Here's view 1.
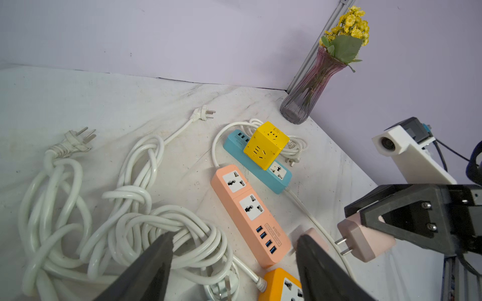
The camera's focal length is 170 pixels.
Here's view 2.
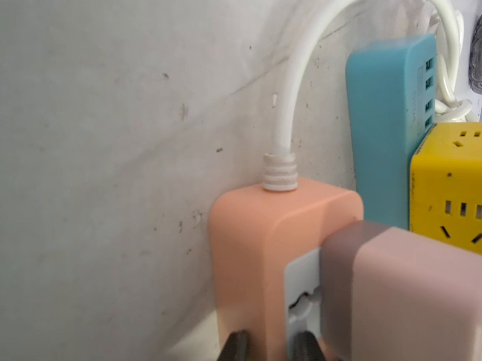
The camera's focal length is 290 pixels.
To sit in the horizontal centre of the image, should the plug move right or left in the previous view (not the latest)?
right
